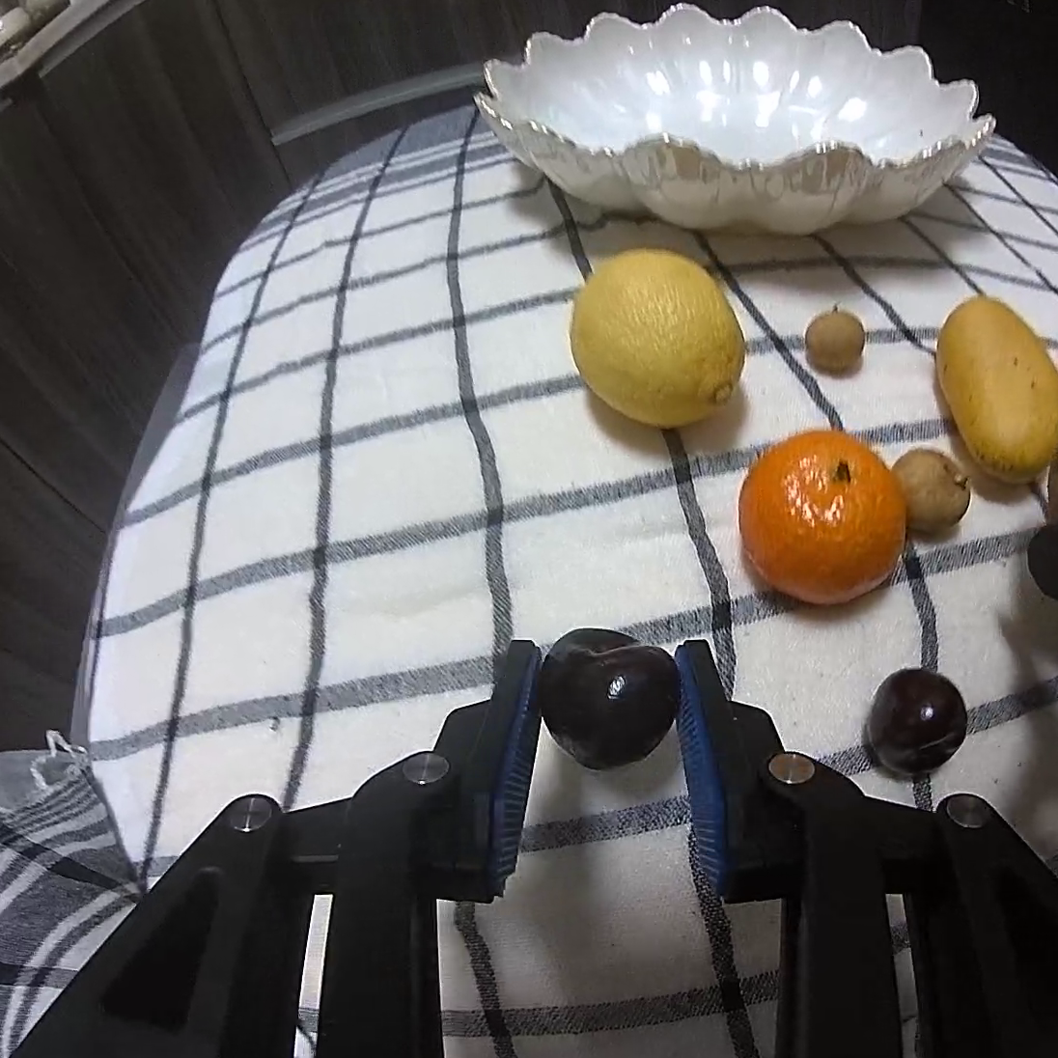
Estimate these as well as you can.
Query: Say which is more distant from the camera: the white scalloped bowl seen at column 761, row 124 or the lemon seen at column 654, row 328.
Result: the white scalloped bowl
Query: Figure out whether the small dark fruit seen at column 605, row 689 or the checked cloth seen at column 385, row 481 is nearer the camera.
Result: the small dark fruit
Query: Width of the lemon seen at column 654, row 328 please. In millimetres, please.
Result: about 51 millimetres
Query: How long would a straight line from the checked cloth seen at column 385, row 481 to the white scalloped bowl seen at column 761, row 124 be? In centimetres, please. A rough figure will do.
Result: about 33 centimetres
